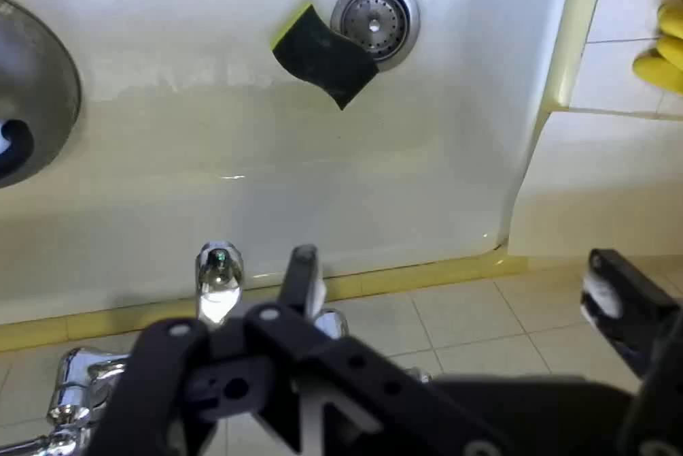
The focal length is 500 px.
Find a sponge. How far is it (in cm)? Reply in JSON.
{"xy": [319, 55], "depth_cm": 58.1}
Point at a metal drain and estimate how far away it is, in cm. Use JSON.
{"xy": [376, 19], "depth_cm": 60.2}
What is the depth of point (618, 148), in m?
0.547
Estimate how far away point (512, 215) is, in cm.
60.7
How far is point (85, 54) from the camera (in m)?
0.548
